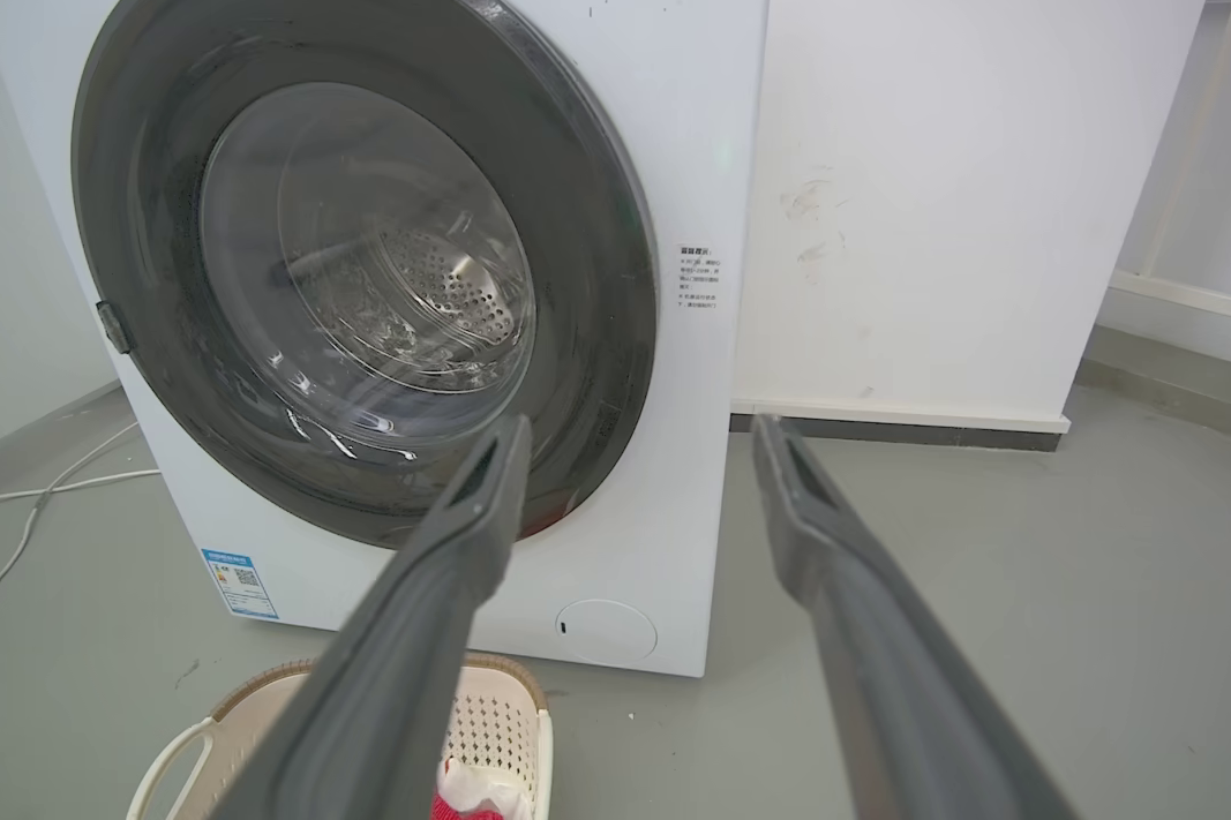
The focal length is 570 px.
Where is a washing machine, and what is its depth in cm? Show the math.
Location: (396, 187)
Opposite edges: (98, 332), (734, 332)
Span in pixels = 734 - 98 = 636 px
Actual span: about 54.9 cm
Distance = focal length * actual span / span in pixels = 570 * 54.9 / 636 = 49.2 cm
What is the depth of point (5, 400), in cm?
104.2
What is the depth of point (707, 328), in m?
0.445
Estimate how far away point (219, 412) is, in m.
0.525
